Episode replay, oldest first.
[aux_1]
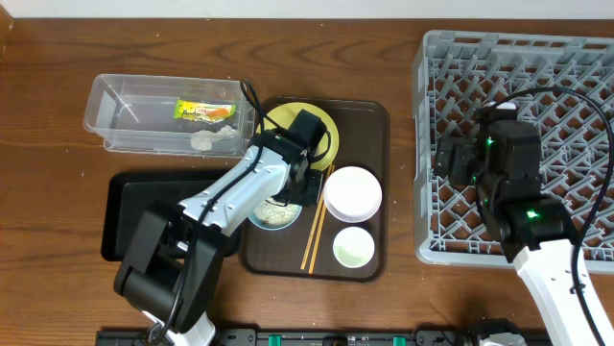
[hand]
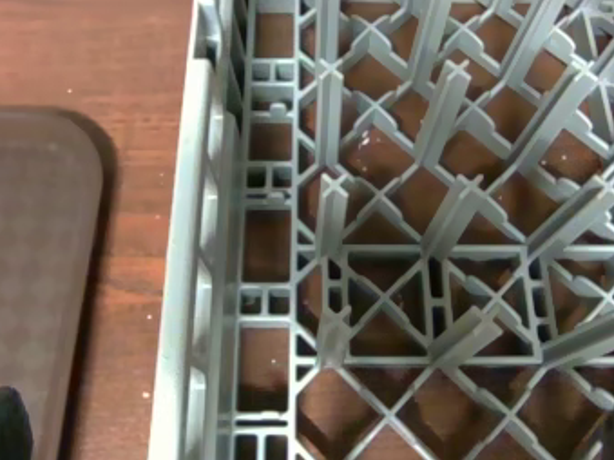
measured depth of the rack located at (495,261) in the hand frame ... 29.5cm
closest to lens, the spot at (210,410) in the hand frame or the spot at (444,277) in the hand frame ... the spot at (210,410) in the hand frame
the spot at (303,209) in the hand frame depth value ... 30.7cm
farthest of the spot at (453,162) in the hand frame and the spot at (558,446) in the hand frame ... the spot at (453,162) in the hand frame
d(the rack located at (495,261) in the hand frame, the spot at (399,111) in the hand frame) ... 10.1cm
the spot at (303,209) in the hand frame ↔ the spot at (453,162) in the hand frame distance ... 8.9cm
